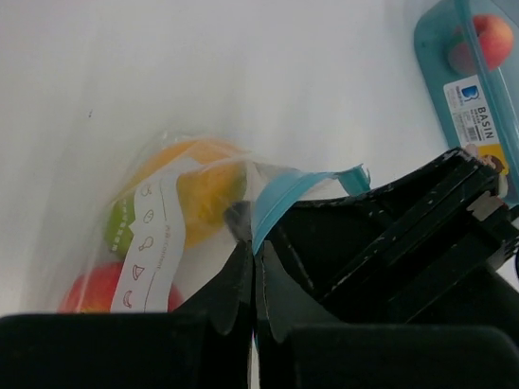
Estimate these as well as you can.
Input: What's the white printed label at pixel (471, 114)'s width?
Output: 43 millimetres
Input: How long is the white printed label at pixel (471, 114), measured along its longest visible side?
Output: 81 millimetres
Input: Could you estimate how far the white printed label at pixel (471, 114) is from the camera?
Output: 435 millimetres
